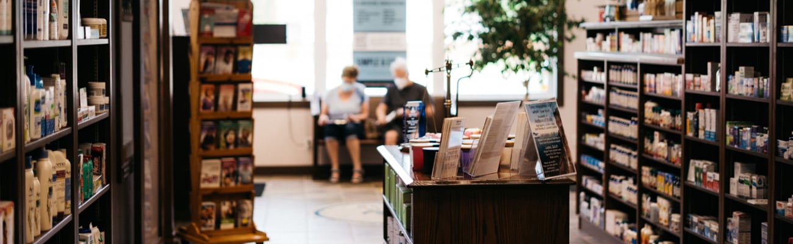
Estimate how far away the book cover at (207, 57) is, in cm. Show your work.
Edges: (208, 45), (207, 73)
Physical size ~ 18.1 cm
Size in the image = sqrt((208 - 207)**2 + (73 - 45)**2) = 28 px
Focal length ~ 920 px
Depth = focal length * physical size / size in the image = 920 * 18.1 / 28 = 594.7 cm
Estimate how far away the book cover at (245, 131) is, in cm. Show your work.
Edges: (245, 119), (245, 147)
Physical size ~ 18.1 cm
Size in the image = 147 - 119 = 28 px
Depth = focal length * physical size / size in the image = 920 * 18.1 / 28 = 594.7 cm
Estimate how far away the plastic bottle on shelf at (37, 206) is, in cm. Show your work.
Edges: (36, 177), (39, 234)
Physical size ~ 20.8 cm
Size in the image = sqrt((39 - 36)**2 + (234 - 177)**2) = 57 px
Depth = focal length * physical size / size in the image = 920 * 20.8 / 57 = 335.7 cm
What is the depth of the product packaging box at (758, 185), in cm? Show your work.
Edges: (758, 174), (758, 198)
Physical size ~ 12.8 cm
Size in the image = 198 - 174 = 24 px
Depth = focal length * physical size / size in the image = 920 * 12.8 / 24 = 490.7 cm
